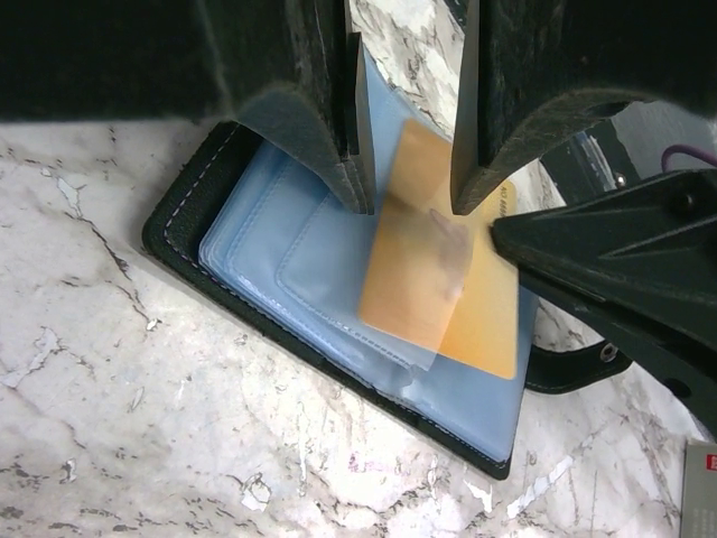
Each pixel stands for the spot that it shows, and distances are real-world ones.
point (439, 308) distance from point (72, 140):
10.4cm
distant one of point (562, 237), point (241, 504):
point (562, 237)
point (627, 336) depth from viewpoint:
15.9cm
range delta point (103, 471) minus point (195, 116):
6.5cm
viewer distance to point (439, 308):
14.9cm
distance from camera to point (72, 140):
10.7cm
